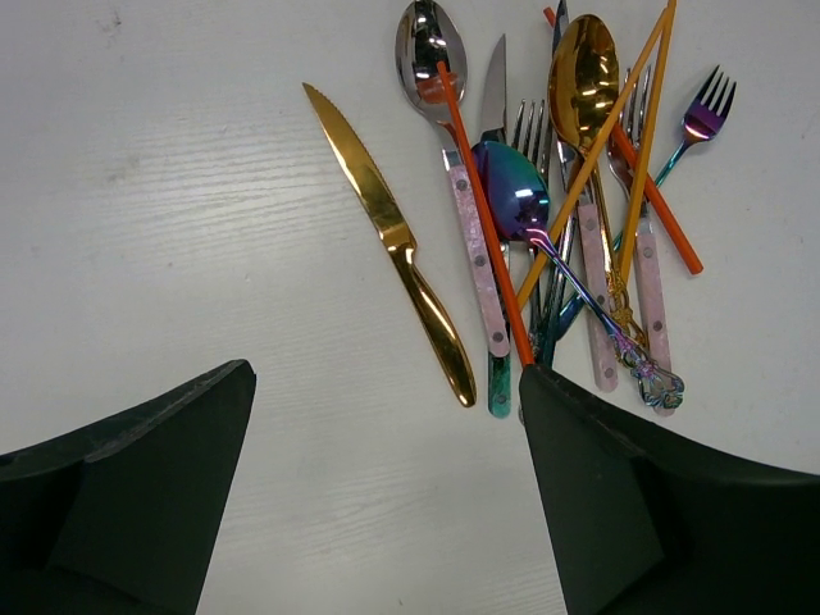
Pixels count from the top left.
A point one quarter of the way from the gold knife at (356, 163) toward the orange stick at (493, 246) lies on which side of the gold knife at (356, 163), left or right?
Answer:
right
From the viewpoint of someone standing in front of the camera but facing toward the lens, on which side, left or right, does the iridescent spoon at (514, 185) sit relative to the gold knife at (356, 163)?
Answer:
left
